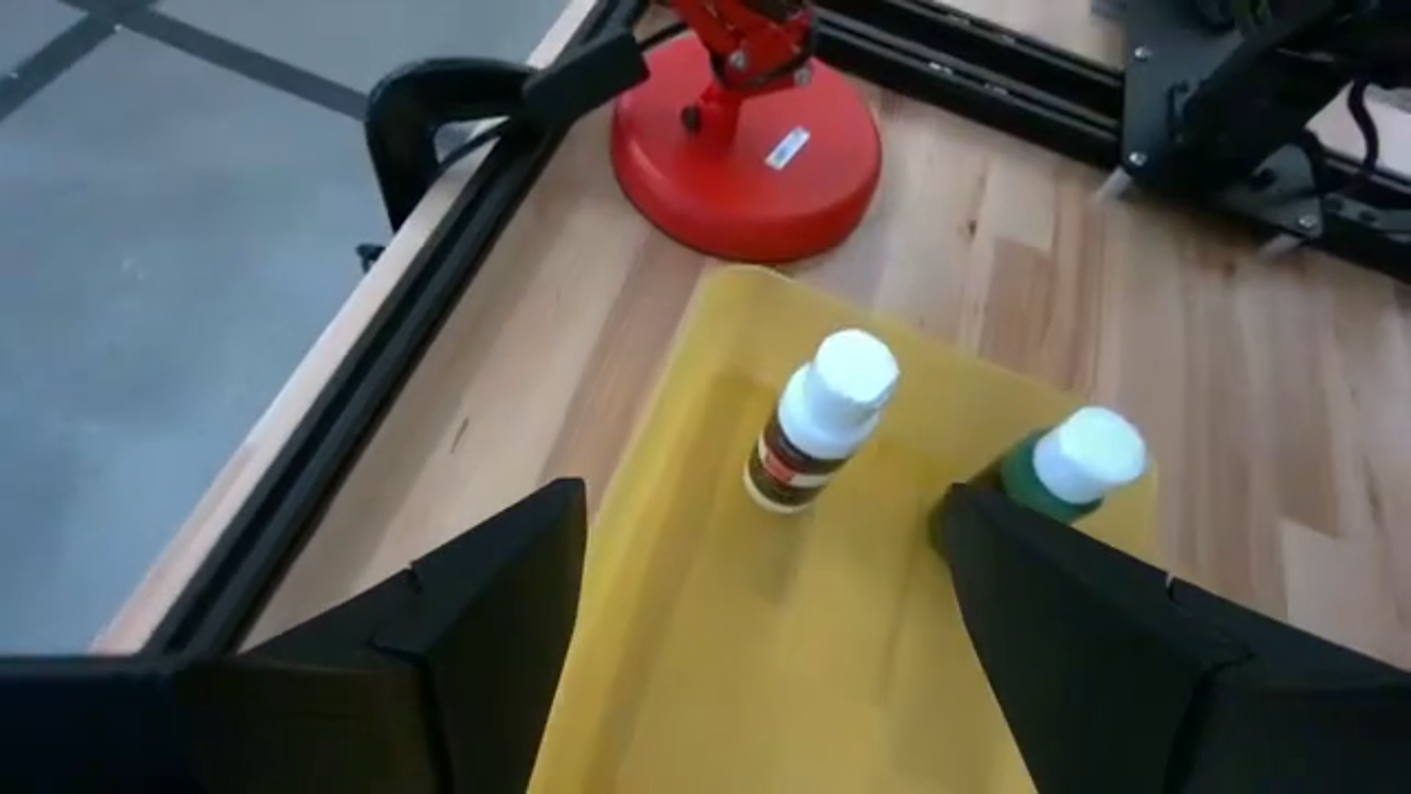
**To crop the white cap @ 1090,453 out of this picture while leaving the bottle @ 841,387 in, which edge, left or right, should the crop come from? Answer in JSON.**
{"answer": "right"}

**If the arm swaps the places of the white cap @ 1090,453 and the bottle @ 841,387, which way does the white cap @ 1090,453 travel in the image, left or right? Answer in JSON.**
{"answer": "left"}

